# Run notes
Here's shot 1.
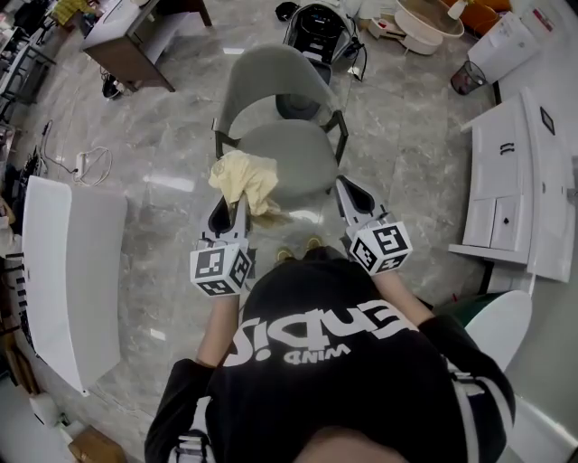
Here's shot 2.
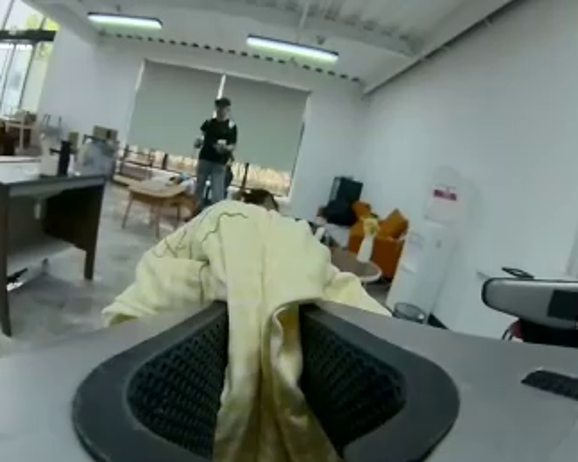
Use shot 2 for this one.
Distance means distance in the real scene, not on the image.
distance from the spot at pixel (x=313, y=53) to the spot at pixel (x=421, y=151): 5.7ft.
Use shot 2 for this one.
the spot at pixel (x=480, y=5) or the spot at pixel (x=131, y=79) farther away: The spot at pixel (x=131, y=79).
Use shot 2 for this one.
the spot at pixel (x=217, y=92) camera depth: 12.8ft.
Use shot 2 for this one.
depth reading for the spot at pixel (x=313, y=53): 9.4ft.
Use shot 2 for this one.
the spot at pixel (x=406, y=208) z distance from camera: 9.9ft.
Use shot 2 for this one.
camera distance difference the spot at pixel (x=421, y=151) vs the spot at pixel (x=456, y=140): 1.9ft.
